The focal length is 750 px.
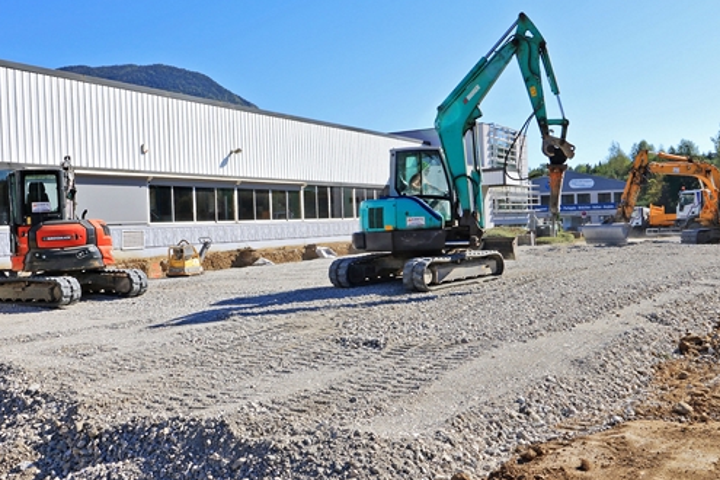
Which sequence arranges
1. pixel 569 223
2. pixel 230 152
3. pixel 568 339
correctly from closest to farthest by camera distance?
pixel 568 339, pixel 230 152, pixel 569 223

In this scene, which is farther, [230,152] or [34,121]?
[230,152]

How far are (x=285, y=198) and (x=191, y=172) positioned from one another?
5.98 m

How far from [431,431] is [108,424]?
2585 millimetres

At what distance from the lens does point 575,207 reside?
72340 mm

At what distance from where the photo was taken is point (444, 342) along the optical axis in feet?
29.6

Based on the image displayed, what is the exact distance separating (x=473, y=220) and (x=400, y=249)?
5.44 feet

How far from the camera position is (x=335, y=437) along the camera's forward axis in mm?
5288

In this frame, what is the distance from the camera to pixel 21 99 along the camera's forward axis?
63.7 feet

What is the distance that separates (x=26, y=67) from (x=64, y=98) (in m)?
1.40

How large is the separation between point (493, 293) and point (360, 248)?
291 cm

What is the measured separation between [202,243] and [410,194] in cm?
1120

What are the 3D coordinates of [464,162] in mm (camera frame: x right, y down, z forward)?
(2049, -1540, 15000)

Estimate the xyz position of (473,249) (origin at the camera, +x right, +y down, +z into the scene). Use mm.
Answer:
(2226, 188, 15049)

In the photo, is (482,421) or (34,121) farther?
(34,121)

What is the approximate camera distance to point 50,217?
14.2 meters

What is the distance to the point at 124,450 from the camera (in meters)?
5.50

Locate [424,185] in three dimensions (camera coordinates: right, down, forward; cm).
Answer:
(125, -108, 1498)

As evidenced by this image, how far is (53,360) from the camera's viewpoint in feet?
27.5

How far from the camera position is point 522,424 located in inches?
243

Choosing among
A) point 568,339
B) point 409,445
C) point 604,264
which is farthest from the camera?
point 604,264

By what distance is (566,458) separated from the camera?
544cm

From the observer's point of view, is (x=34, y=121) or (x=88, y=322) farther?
(x=34, y=121)
